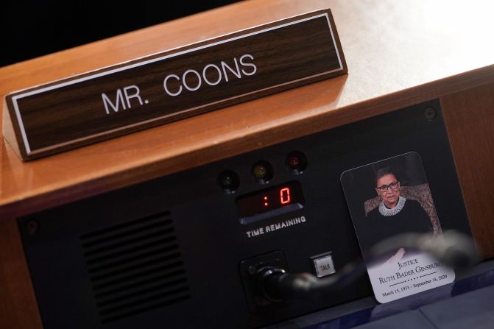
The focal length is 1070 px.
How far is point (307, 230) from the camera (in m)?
0.906
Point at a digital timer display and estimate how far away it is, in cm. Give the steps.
Pixel: (269, 199)
Opposite edges: (237, 208), (301, 190)
Size in the image = √((301 - 237)² + (208 - 190)²) = 66 px
Physical size ≈ 5.6 cm
Distance = focal length · physical size / size in the image = 1070 · 5.6 / 66 = 90.8 cm
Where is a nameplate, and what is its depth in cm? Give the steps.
Pixel: (174, 86)
Opposite edges: (4, 130), (336, 39)
Size in the image = √((336 - 4)² + (130 - 39)²) = 344 px
Physical size ≈ 28.7 cm
Distance = focal length · physical size / size in the image = 1070 · 28.7 / 344 = 89.3 cm
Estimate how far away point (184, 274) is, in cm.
89.3
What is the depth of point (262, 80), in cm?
90.1
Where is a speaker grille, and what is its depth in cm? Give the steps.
Pixel: (135, 266)
Opposite edges: (95, 300), (174, 234)
Size in the image = √((174 - 95)² + (300 - 234)²) = 103 px
Physical size ≈ 8.6 cm
Distance = focal length · physical size / size in the image = 1070 · 8.6 / 103 = 89.3 cm
